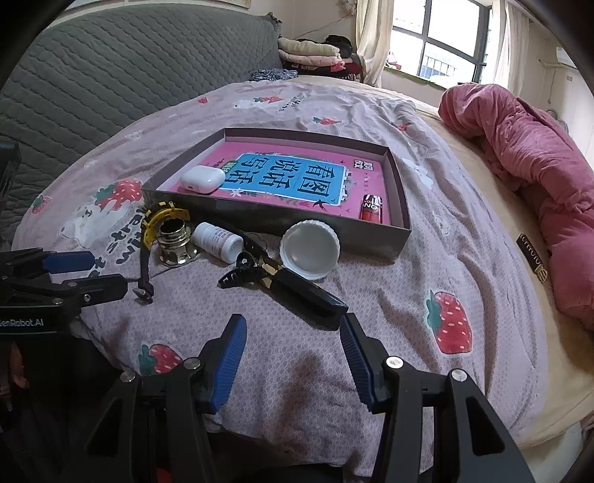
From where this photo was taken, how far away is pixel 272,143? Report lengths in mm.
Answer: It's about 368 millimeters away.
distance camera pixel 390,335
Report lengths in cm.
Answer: It's roughly 16.3 centimeters from the lens.
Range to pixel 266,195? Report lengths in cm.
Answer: About 25.9 centimeters.
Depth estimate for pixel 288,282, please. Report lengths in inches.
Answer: The camera is 7.0 inches from pixel 288,282.
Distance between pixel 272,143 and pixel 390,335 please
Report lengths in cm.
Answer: The distance is about 35.8 centimeters.
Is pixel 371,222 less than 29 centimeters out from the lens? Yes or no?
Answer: yes
